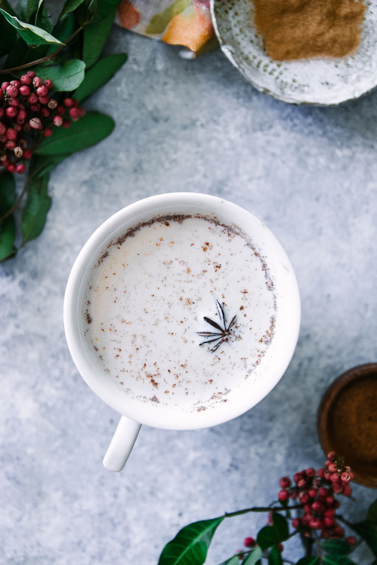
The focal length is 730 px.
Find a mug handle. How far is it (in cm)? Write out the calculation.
Location: (121, 444)
Edge pixels: (110, 470), (132, 419)
Size in pixels = √((132 − 110)² + (470 − 419)²) = 56 px
Actual size ≈ 2.4 cm
Distance from the camera = focal length × actual size / size in pixels = 730 × 2.4 / 56 = 31.3 cm
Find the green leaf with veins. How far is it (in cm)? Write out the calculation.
Location: (77, 135)
Edge pixels: (34, 153), (113, 120)
Size in pixels = √((113 − 34)² + (153 − 120)²) = 86 px
Actual size ≈ 4.2 cm
Distance from the camera = focal length × actual size / size in pixels = 730 × 4.2 / 86 = 35.7 cm
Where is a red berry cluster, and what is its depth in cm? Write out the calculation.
Location: (320, 496)
Edge pixels: (321, 536), (328, 453)
Size in pixels = √((328 − 321)² + (536 − 453)²) = 83 px
Actual size ≈ 3.9 cm
Distance from the camera = focal length × actual size / size in pixels = 730 × 3.9 / 83 = 34.3 cm
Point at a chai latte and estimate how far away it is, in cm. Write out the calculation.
Location: (179, 311)
Edge pixels: (130, 394), (230, 226)
Size in pixels = √((230 − 130)² + (394 − 226)²) = 196 px
Actual size ≈ 8.7 cm
Distance from the camera = focal length × actual size / size in pixels = 730 × 8.7 / 196 = 32.4 cm
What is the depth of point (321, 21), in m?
0.349
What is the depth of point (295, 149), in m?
0.371
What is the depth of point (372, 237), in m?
0.373
